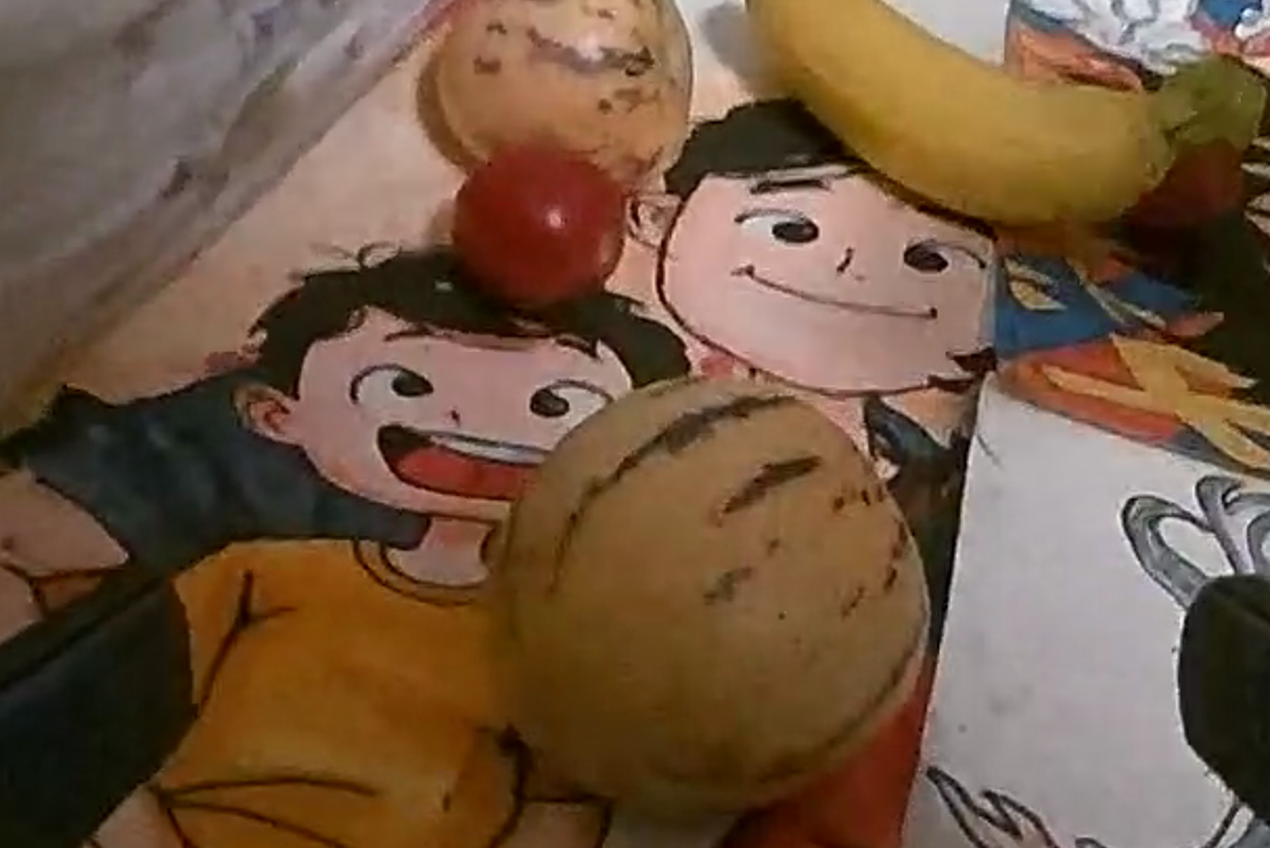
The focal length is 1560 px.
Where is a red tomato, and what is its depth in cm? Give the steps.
Position in the image: (540, 227)
Endpoints: (470, 177), (609, 273)
Size in the image = √((609 − 470)² + (273 − 177)²) = 169 px
Physical size ≈ 3.0 cm
Depth = focal length × physical size / size in the image = 1560 × 3.0 / 169 = 27.7 cm
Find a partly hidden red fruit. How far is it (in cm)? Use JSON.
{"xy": [1189, 189], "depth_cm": 32.5}
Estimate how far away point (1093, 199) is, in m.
0.314
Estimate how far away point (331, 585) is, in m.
0.211
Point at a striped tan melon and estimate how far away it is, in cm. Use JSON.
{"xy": [714, 591], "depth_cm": 16.3}
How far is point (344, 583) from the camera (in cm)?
21.1
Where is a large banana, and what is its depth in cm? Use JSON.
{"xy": [961, 97], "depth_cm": 32.8}
